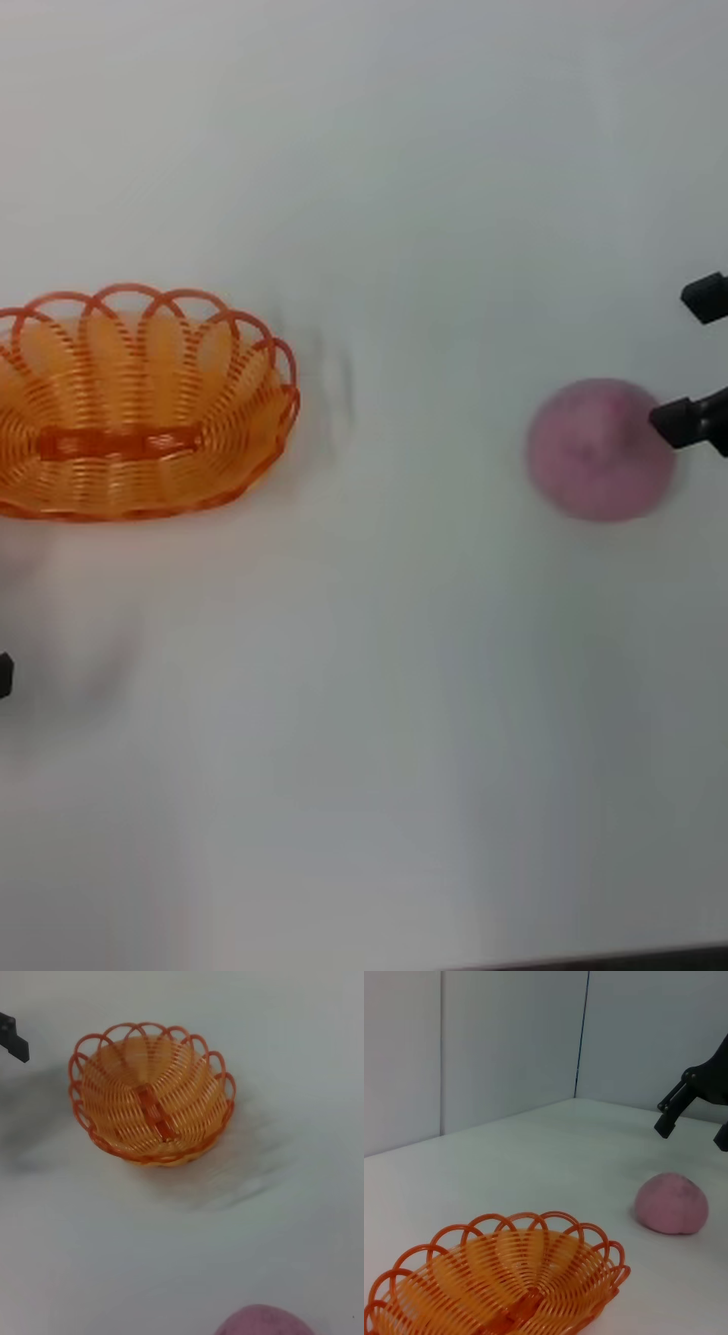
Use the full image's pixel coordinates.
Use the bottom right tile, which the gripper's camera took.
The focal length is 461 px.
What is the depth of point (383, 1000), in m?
0.503
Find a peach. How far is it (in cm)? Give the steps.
Position in the image: (672, 1202)
Edges: (659, 1232), (686, 1178)
Apparent size = √((686 − 659)² + (1232 − 1178)²) = 60 px
Real size ≈ 5.5 cm
Distance from the camera = focal length × real size / apparent size = 461 × 5.5 / 60 = 42.3 cm
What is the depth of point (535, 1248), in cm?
33.6
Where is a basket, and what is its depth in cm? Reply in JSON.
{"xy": [503, 1275], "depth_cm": 31.8}
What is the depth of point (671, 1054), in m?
0.814
